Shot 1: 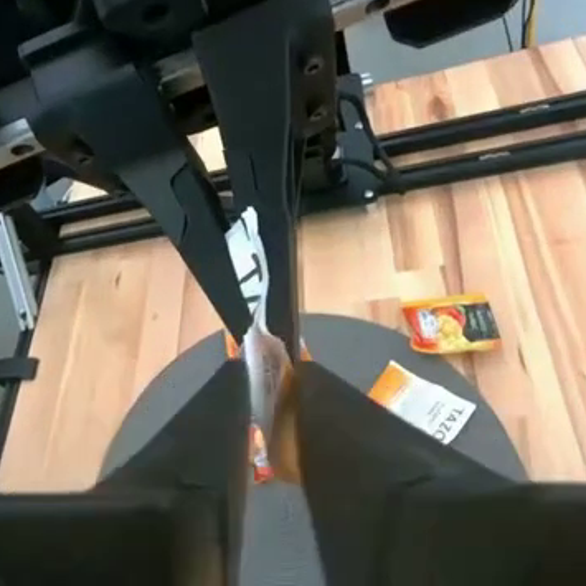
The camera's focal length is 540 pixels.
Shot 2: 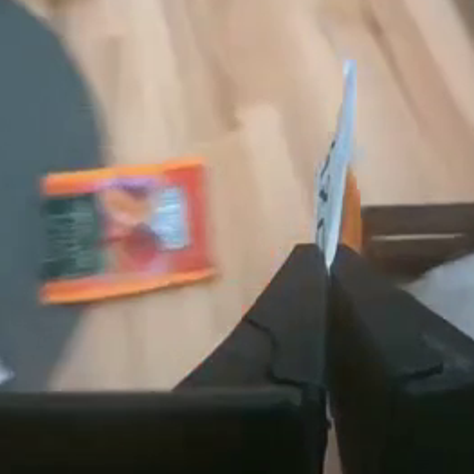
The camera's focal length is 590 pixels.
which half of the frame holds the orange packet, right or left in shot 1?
right
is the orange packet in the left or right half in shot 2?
left
